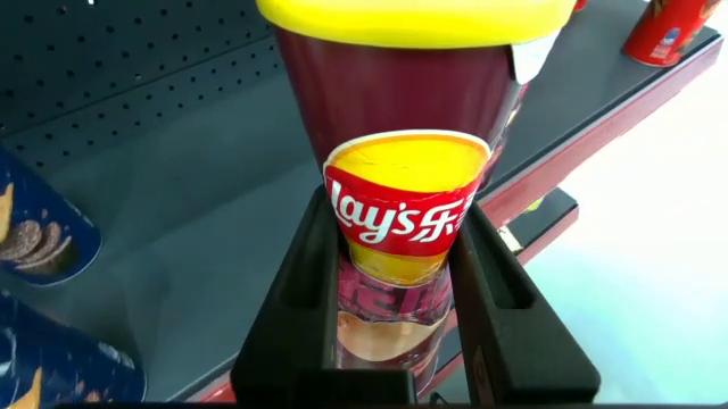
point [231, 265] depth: 31.1 cm
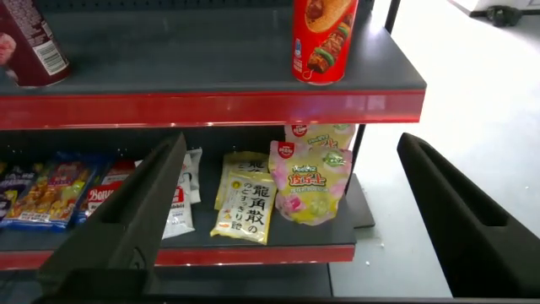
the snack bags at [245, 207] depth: 67.6 cm
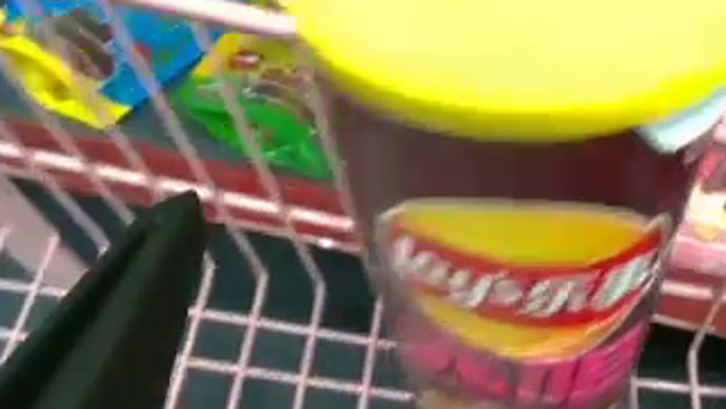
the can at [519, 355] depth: 13.6 cm
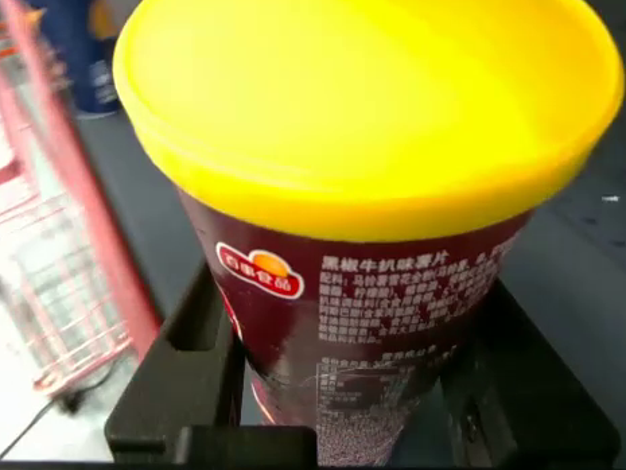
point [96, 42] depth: 36.1 cm
